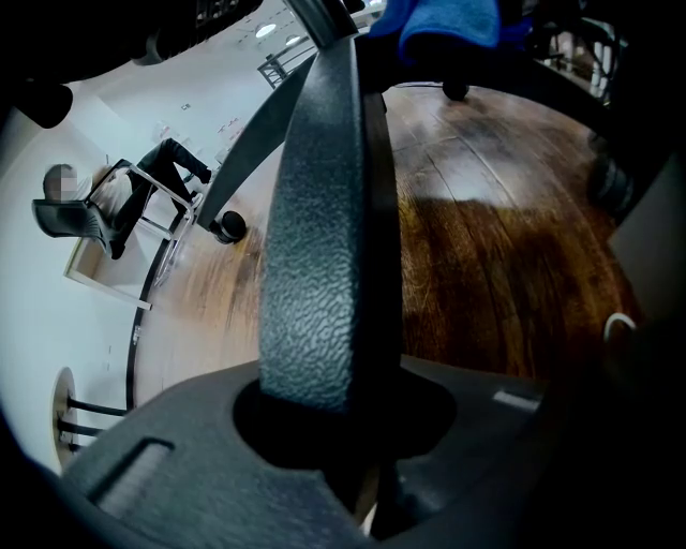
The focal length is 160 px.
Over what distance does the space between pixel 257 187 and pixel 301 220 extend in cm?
43.5

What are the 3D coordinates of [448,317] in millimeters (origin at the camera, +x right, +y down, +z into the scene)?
(84, 37, 109)

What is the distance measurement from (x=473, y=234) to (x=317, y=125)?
15.6 centimetres

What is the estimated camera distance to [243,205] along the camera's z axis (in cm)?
38.7

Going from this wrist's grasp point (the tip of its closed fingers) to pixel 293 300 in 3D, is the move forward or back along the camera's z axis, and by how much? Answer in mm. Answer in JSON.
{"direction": "back", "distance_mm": 35}

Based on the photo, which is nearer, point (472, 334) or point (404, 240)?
point (472, 334)

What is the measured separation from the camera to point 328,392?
0.209 ft

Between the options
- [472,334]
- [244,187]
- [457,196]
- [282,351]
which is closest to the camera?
[282,351]

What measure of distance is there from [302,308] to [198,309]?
1.241 feet

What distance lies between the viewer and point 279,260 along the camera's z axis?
80 mm

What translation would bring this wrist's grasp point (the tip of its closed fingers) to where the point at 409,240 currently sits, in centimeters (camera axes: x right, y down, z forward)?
(6.0, -8.2, 3.9)

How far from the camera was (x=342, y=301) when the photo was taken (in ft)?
0.225

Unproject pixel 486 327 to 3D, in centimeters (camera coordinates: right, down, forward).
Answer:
(10.9, 4.3, 9.3)

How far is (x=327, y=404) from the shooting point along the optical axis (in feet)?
0.205

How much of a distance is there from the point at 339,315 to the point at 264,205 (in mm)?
342

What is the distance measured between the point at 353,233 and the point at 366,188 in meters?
0.025

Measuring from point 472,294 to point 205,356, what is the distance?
0.389 meters

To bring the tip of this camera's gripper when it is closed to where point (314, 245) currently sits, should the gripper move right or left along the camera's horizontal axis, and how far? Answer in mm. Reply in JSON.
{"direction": "left", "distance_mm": 20}

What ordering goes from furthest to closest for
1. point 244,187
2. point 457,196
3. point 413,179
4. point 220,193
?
point 244,187
point 220,193
point 413,179
point 457,196

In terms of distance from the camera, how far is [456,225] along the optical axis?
0.133 meters

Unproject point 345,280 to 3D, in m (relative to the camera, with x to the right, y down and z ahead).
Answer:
(0.002, 0.005, 0.070)

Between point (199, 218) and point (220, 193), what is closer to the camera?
point (220, 193)

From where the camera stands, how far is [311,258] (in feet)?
0.248

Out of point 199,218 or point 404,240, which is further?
point 199,218

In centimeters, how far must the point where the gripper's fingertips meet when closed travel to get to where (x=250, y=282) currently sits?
19.3

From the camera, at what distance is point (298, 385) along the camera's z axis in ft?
0.222

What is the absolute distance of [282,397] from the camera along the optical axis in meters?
0.068
